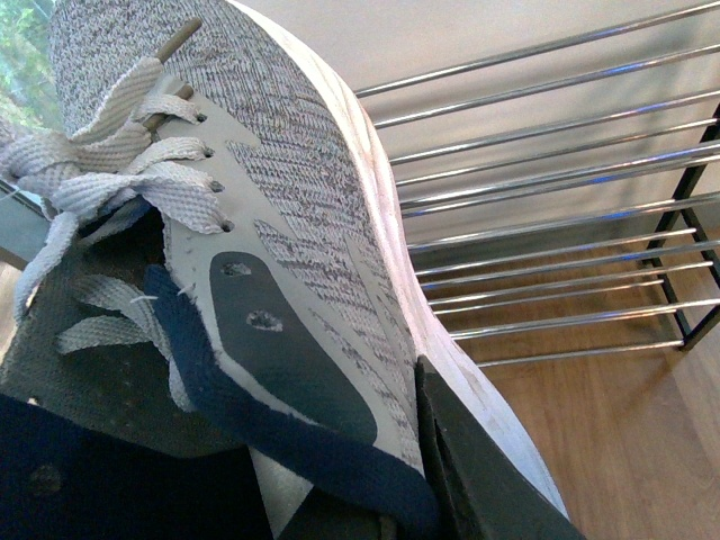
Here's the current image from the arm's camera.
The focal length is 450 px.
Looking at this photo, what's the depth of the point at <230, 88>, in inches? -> approximately 4.4 in
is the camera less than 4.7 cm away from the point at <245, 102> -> no
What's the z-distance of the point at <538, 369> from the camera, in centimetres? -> approximately 70.6 cm
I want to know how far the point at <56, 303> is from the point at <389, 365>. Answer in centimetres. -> approximately 6.9 cm
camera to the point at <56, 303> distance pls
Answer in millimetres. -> approximately 91 mm
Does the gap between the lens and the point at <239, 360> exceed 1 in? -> yes
